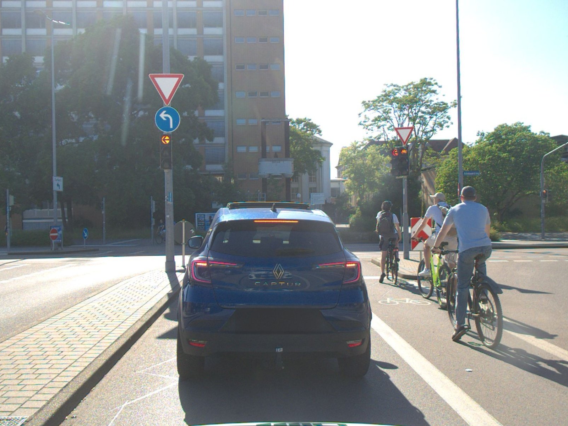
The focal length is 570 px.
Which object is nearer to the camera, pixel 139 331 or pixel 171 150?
pixel 139 331

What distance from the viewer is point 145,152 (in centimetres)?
5932

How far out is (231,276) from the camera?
4.84 meters

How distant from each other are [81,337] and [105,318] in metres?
1.31

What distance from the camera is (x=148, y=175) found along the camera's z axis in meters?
52.1

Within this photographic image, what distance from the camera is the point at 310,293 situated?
490 cm

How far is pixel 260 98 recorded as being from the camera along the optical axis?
261 feet

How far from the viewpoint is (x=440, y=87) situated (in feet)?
229

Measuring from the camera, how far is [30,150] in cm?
4853

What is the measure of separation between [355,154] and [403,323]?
239 ft

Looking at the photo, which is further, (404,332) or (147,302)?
(147,302)

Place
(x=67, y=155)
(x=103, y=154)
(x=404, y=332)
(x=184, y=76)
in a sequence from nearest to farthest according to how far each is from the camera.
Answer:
(x=404, y=332)
(x=184, y=76)
(x=67, y=155)
(x=103, y=154)

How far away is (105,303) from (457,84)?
835 inches

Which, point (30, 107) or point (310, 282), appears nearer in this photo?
point (310, 282)

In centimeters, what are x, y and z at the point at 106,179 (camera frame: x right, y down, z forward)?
(-1540, -276, 4930)

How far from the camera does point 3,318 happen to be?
8.41 m

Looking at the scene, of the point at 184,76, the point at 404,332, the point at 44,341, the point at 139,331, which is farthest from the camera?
the point at 184,76

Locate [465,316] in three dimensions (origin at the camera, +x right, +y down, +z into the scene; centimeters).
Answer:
(219, 119, 698)

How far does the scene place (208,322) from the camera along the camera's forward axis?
191 inches

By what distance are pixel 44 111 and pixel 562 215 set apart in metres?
45.7

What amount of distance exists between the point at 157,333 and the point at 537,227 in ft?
143

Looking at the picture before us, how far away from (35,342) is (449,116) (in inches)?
2774

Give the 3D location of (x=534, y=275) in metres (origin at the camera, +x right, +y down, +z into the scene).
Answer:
(5.95, 1.42, 13.79)
